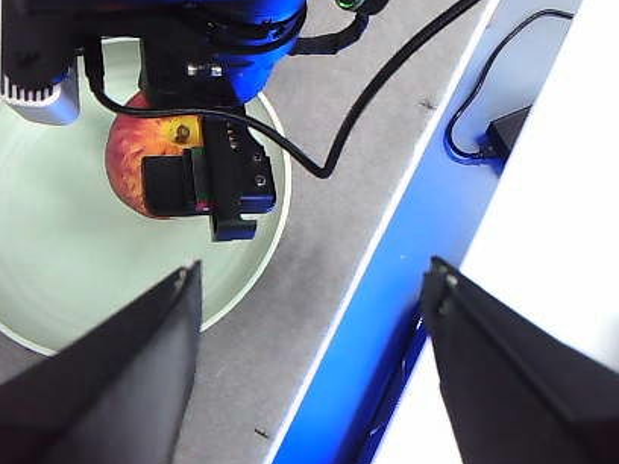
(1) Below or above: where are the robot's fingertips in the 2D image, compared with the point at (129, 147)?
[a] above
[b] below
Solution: b
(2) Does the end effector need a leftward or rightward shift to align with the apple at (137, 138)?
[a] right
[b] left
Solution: b
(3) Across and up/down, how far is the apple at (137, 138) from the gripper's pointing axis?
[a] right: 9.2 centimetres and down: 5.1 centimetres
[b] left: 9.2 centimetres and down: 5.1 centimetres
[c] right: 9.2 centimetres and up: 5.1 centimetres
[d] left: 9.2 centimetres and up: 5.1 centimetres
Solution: b
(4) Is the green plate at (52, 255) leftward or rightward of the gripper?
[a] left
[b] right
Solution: a
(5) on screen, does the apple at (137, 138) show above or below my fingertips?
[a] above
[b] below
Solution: a
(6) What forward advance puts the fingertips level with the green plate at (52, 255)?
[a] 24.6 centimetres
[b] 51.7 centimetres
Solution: a
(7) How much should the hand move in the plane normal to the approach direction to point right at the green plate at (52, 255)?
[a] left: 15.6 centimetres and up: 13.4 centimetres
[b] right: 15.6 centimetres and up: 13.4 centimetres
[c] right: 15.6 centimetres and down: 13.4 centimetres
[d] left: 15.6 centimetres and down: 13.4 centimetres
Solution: d
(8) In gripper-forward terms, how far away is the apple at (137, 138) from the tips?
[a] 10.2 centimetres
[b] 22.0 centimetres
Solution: b
